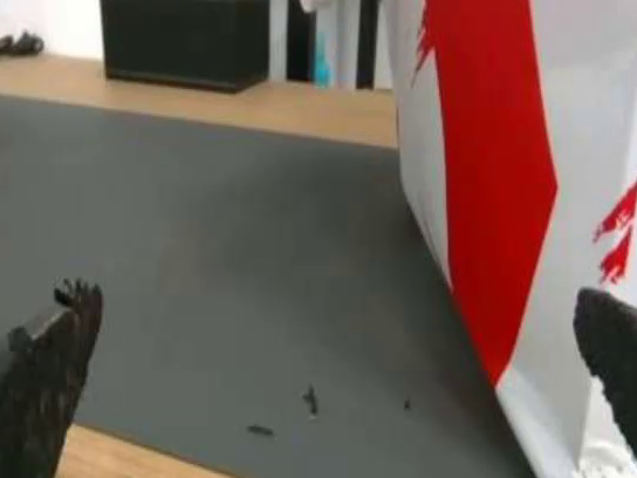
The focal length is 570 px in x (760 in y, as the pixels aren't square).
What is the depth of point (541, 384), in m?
0.197
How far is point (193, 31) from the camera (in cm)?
72.6
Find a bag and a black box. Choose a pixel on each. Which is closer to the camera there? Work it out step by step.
Bag: pixel (621, 56), depth ≈ 15.1 cm
Black box: pixel (172, 33), depth ≈ 73.6 cm
Compare the depths: 15.1 < 73.6
Closer: bag
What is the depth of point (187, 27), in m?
0.727
